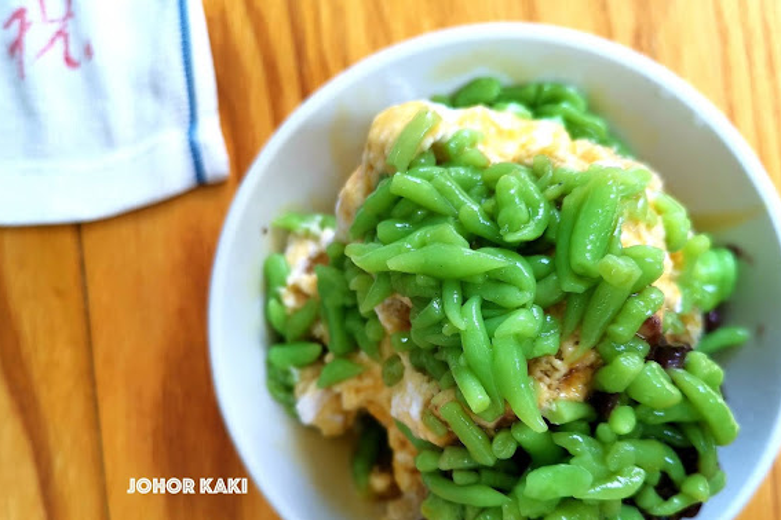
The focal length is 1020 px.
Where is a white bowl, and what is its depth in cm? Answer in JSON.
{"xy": [652, 139], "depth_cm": 25.2}
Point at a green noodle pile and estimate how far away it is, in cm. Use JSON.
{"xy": [518, 314], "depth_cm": 20.0}
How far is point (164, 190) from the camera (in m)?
0.272
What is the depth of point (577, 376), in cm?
21.7
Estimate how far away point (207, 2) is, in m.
0.273
